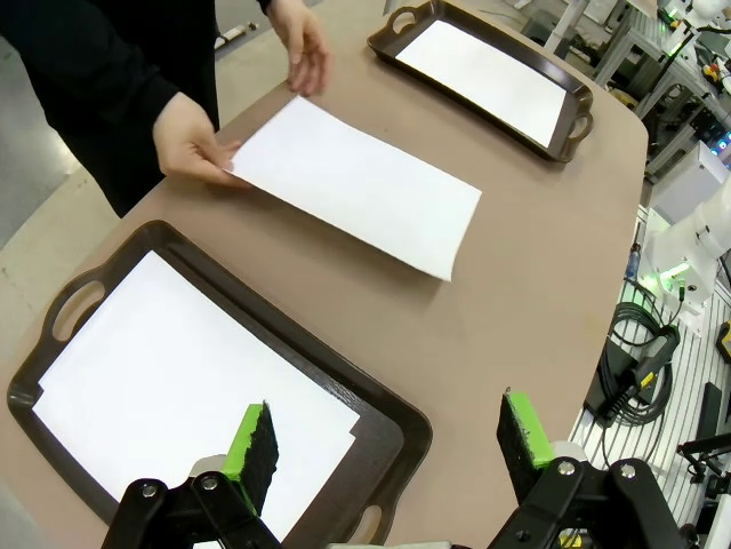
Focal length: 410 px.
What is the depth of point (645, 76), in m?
1.919
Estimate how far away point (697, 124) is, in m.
1.570
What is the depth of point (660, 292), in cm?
74.8
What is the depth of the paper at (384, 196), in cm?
53.3
